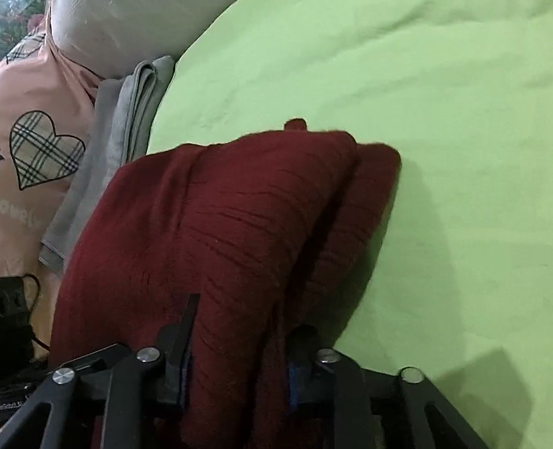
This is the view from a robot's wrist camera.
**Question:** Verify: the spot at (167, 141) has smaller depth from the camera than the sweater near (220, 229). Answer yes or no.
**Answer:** No.

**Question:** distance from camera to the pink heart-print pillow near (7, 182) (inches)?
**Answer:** 15.8 inches.

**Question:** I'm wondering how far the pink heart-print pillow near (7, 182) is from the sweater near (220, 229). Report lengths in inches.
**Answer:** 24.5 inches.

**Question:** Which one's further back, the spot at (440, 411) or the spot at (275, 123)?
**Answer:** The spot at (275, 123).

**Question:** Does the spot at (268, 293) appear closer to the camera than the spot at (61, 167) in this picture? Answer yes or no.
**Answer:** Yes.

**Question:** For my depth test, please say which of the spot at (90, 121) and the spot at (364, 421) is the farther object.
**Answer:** The spot at (90, 121).

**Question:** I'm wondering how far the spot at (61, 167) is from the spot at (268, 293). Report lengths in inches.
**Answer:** 27.0 inches.

